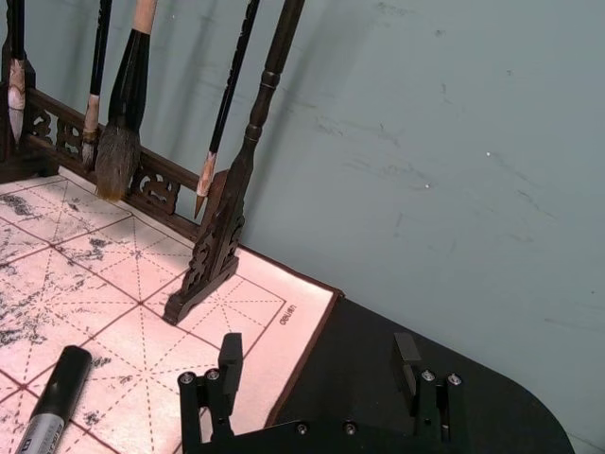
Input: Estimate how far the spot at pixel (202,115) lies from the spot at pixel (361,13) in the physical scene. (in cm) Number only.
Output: 19.8
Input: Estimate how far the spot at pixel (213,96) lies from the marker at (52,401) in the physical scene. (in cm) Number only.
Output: 31.8
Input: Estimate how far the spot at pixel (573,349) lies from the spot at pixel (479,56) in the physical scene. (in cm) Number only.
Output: 31.3
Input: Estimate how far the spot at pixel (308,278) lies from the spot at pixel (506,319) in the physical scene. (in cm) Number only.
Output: 21.7
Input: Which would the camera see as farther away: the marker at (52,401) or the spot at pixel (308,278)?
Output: spot at pixel (308,278)
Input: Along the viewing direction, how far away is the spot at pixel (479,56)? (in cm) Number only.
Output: 32.9
